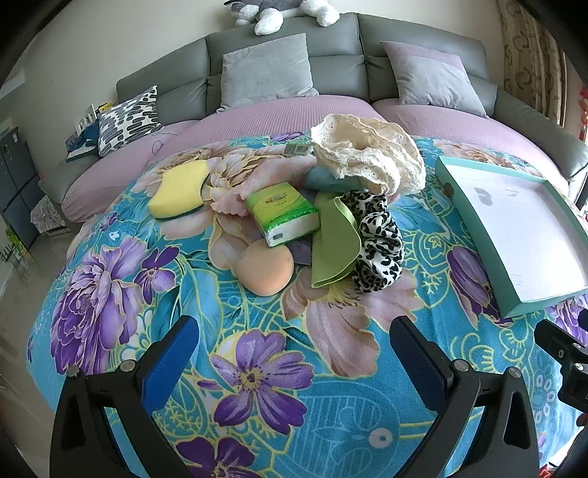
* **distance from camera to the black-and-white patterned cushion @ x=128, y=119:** 30.2 inches
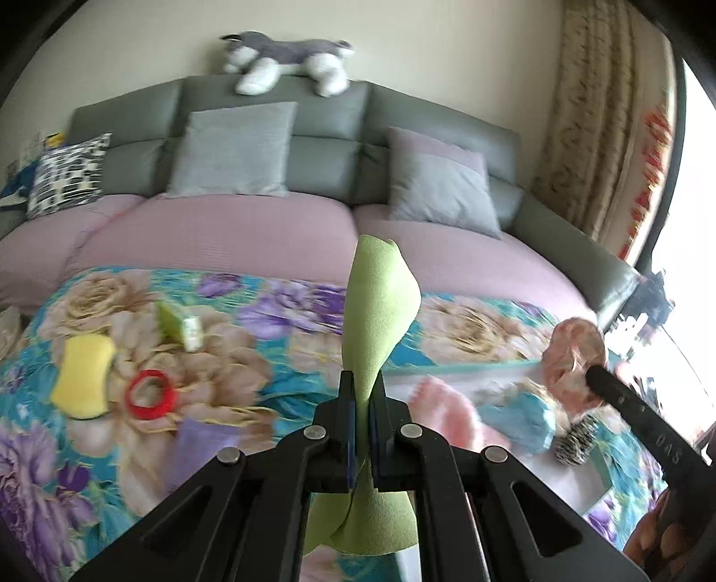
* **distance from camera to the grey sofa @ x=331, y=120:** 33.2 inches
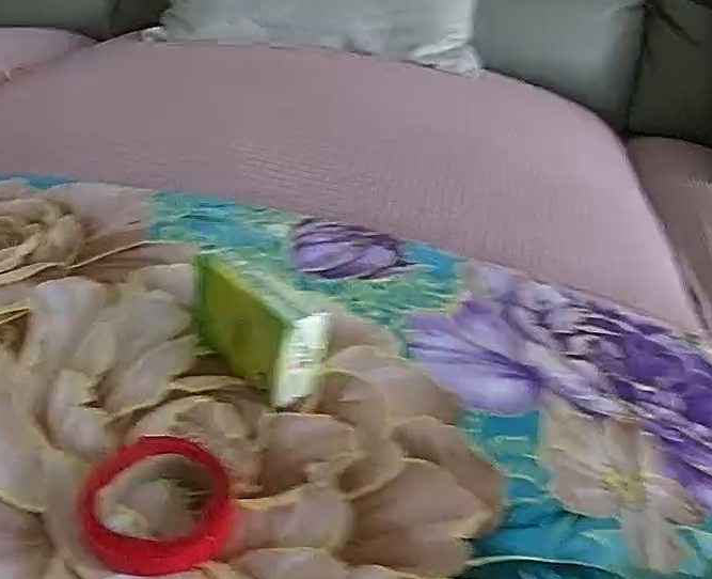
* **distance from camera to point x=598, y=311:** 15.5 inches
